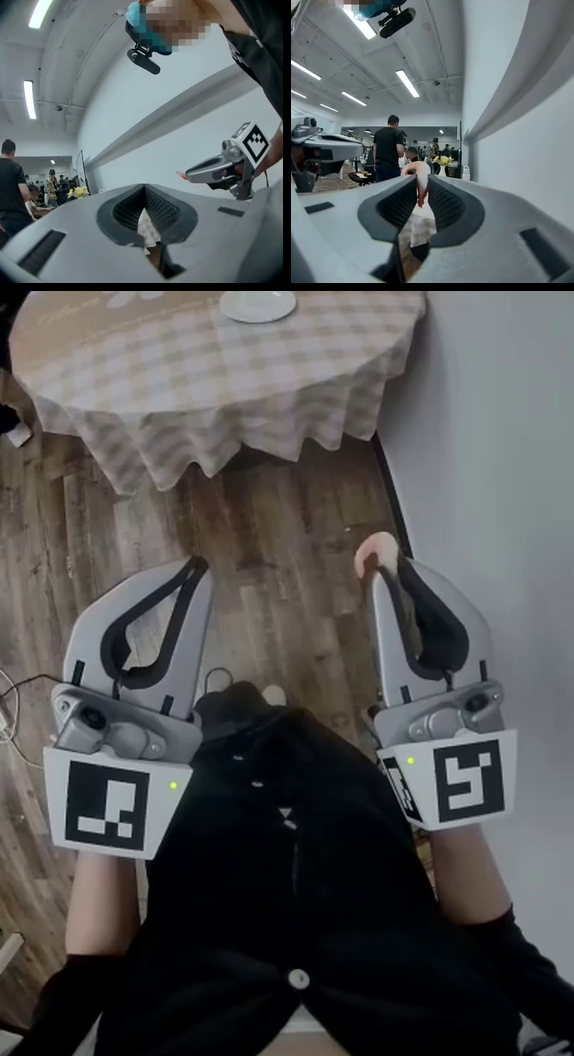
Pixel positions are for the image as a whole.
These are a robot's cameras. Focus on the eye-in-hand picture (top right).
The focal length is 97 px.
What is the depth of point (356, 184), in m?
2.095
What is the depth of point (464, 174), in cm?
97.1
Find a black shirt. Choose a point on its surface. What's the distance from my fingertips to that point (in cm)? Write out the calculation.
Where the fingertips would meet: at (416, 174), depth ≈ 10.7 cm
Black shirt: at (388, 148), depth ≈ 132.8 cm
Ahead = object depth − fingertip depth = 132.8 − 10.7 = 122.1 cm
Right of the fingertips ≈ -47.2 cm
Down from the fingertips ≈ 23.4 cm
Straight-line distance = √(ahead² + right² + down²) = √(122.1² + (-47.2)² + 23.4²) = 133.0 cm
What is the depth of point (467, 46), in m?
1.070
